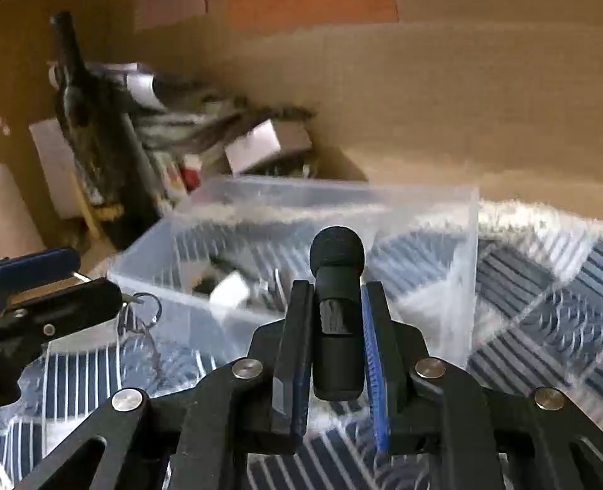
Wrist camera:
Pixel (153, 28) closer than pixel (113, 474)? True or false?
false

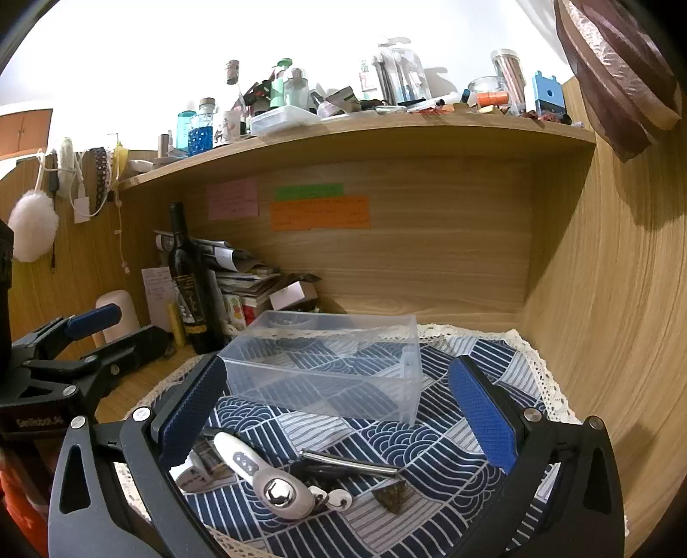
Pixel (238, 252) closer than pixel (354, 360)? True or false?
false

